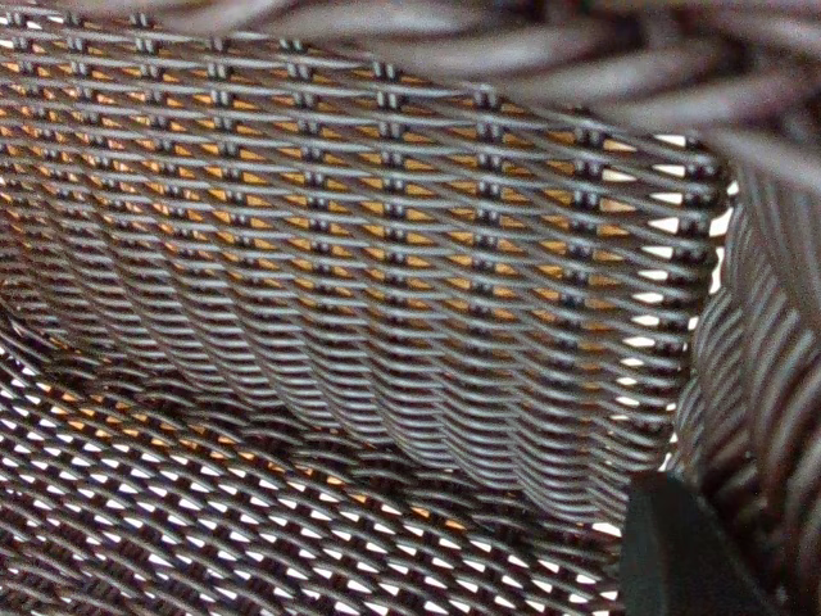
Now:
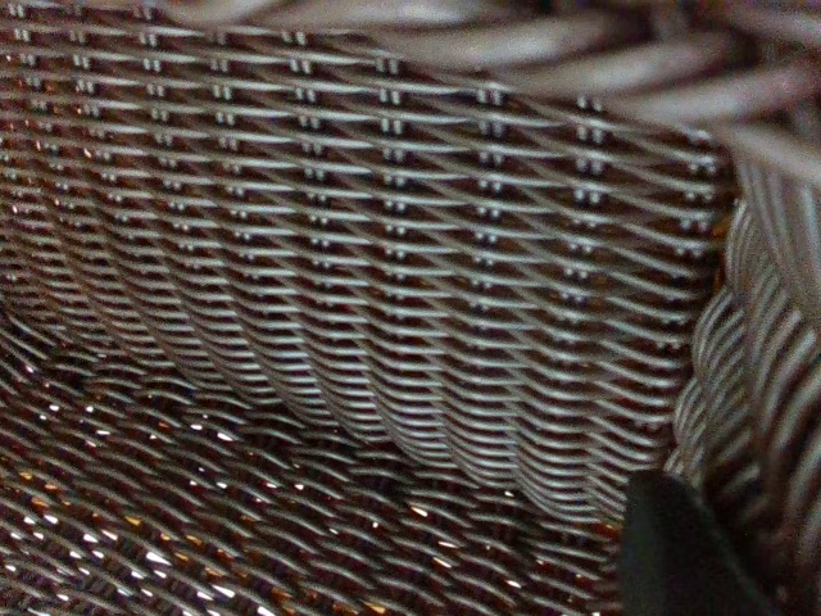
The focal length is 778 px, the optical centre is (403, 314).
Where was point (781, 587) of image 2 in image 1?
on the gripper
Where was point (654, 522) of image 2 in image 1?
on the gripper
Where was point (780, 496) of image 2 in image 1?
on the gripper
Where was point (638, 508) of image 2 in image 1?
on the gripper
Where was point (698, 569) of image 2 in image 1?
on the gripper
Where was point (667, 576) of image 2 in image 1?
on the gripper
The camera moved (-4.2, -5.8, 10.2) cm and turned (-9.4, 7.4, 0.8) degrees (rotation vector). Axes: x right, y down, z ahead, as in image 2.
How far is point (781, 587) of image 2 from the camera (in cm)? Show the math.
Match in image 1: it moves with the camera, so can't triangulate
Estimated depth ≈ 11.3 cm
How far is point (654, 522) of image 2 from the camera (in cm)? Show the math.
Match in image 1: it moves with the camera, so can't triangulate
Estimated depth ≈ 10.6 cm
